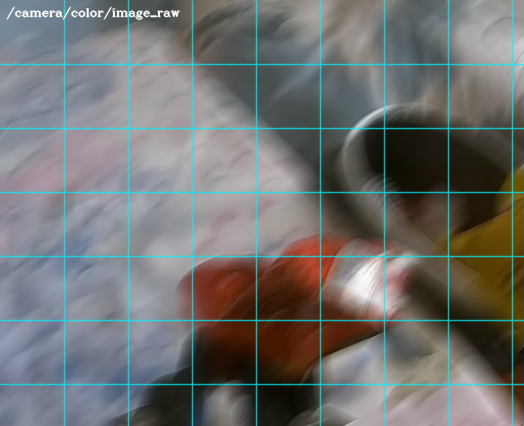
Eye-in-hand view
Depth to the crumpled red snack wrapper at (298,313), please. Roughly 3.8 inches.
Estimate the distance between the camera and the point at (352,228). Close to 9.7 inches.
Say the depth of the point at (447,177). 14.6 inches.
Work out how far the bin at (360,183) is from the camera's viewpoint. It's 10.1 inches away.
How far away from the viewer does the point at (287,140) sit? I'd say 14.5 inches.
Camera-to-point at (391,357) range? The camera is 7.5 inches from the point at (391,357).
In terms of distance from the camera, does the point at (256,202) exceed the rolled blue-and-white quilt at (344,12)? no
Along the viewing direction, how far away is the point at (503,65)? 18.1 inches from the camera.
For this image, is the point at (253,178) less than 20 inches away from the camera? yes
